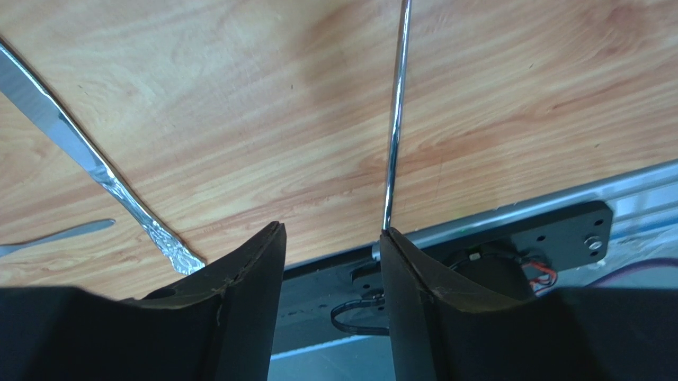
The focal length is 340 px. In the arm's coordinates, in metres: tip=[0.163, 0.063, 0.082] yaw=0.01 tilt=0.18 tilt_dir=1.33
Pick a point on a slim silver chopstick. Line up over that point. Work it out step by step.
Slim silver chopstick: pixel (395, 119)
Going straight down, the gripper lands at: (329, 139)
Offset right in the image ≈ 0.038 m
Offset up in the image ≈ 0.013 m
Image right, in the arm's axes = (cos(yaw), sin(yaw)) = (cos(0.01), sin(0.01)) = (1.000, 0.010)
Image up, in the arm's axes = (-sin(yaw), cos(yaw)) = (-0.010, 1.000)
Move = offset right × image right + offset up × image up = 0.038 × (1.000, 0.010) + 0.013 × (-0.010, 1.000) = (0.038, 0.013) m
Goal = tip + move = (0.163, 0.063) + (0.038, 0.013) = (0.201, 0.076) m
Distance to move = √(0.038² + 0.013²) = 0.040 m
Lined up to begin with (within 0.02 m)? 0.040 ≥ 0.02, so no
